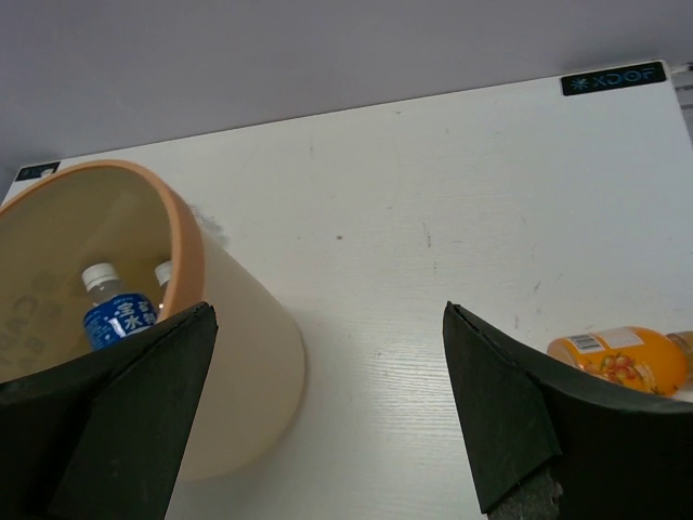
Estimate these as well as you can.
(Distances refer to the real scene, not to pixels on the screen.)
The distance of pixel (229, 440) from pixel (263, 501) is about 11.2 centimeters.
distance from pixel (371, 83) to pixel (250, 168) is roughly 21.4 centimeters
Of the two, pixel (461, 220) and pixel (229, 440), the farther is pixel (461, 220).
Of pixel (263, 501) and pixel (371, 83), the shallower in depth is pixel (263, 501).
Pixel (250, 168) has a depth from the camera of 63.5 centimeters.
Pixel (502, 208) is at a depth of 48.0 centimeters.
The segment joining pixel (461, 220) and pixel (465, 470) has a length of 26.3 centimeters.
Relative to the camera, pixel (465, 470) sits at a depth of 37.9 centimeters.
